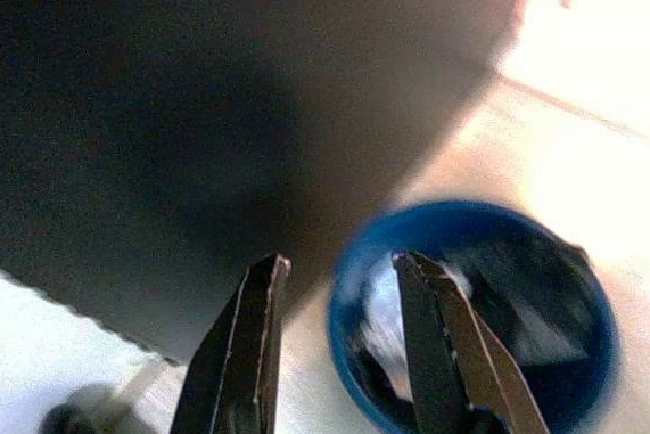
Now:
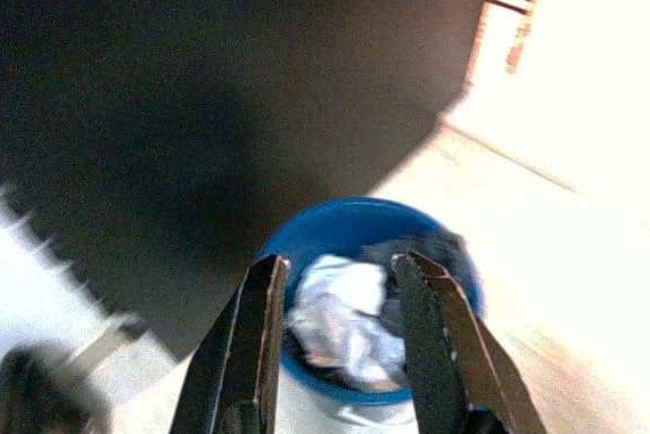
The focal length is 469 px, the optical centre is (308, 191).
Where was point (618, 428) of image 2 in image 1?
out of view
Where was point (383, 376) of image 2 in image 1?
hidden
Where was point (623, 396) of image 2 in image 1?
out of view
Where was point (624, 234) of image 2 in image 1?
out of view
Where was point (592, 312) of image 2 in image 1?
out of view
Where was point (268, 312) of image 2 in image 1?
on the gripper
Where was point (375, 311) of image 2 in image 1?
hidden
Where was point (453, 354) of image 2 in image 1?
on the gripper
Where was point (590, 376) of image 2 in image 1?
out of view
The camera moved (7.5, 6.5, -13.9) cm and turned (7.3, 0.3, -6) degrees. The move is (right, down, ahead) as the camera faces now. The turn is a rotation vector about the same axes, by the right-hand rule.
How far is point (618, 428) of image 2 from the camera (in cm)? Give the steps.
Same point in image 1: out of view, so can't triangulate
Estimated depth: about 74.9 cm
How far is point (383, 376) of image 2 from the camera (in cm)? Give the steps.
Same point in image 1: hidden, so can't triangulate
Estimated depth: about 64.3 cm
